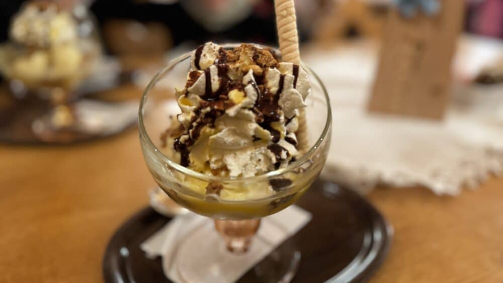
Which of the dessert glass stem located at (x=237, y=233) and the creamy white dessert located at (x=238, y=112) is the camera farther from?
The dessert glass stem.

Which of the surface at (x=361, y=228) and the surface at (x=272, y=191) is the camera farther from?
The surface at (x=361, y=228).

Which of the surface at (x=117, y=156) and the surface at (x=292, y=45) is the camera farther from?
The surface at (x=117, y=156).

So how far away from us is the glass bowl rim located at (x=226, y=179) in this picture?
383 mm.

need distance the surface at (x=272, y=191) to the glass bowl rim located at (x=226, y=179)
28 mm.

